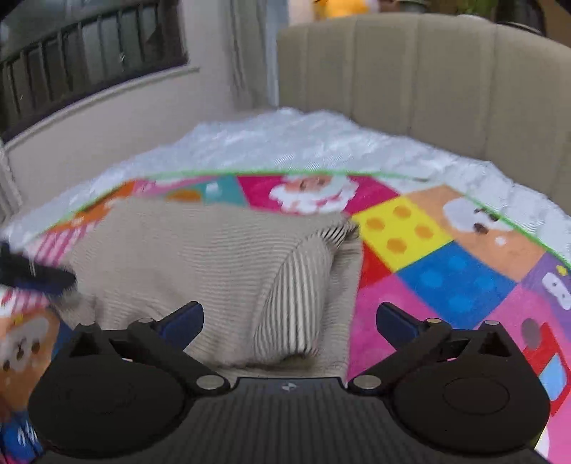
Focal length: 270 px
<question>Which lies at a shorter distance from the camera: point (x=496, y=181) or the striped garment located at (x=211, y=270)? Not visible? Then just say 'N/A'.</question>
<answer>N/A</answer>
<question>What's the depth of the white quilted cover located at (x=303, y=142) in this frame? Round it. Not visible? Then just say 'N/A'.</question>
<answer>~55 centimeters</answer>
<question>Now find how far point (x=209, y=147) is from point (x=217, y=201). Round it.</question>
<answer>~29 centimeters</answer>
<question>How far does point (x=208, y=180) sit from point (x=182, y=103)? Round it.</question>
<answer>~130 centimeters</answer>
